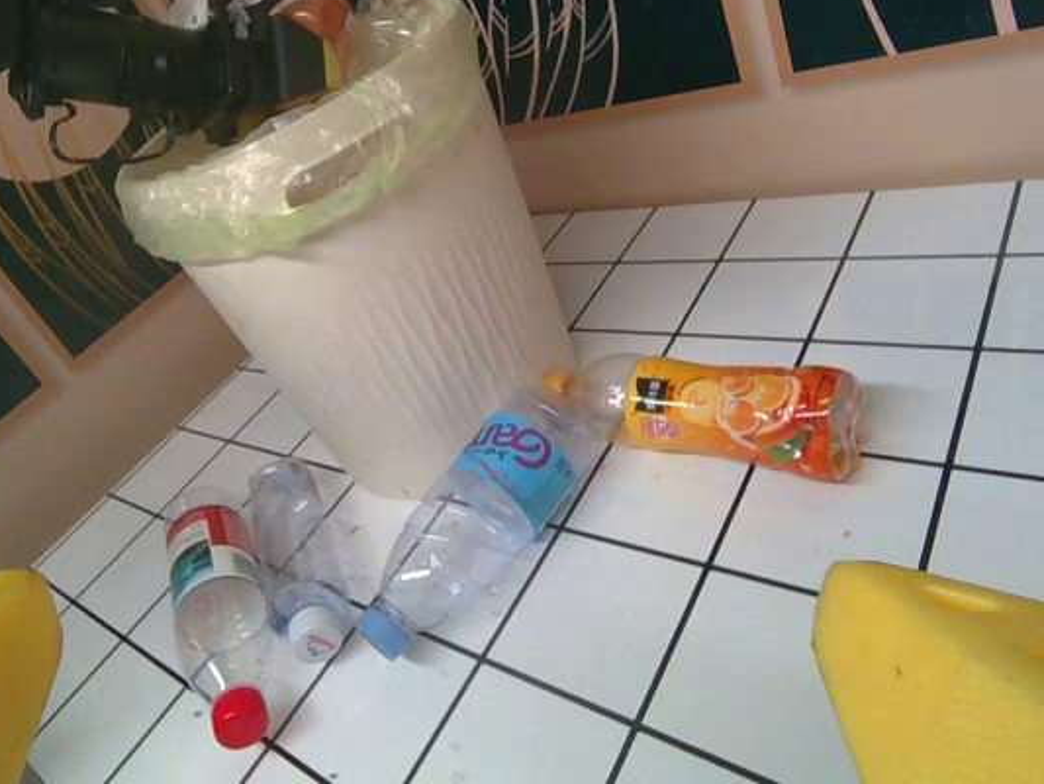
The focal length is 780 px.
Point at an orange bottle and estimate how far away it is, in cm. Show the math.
Position in the image: (741, 412)
Opposite edges: (592, 409), (860, 426)
Size in pixels = √((860 − 592)² + (426 − 409)²) = 269 px
Physical size ≈ 16.1 cm
Depth = focal length × physical size / size in pixels = 780 × 16.1 / 269 = 46.7 cm
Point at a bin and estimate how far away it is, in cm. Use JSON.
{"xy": [380, 336], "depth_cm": 49.8}
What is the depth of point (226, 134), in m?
0.53
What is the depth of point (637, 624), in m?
0.43
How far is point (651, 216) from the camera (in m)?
0.78
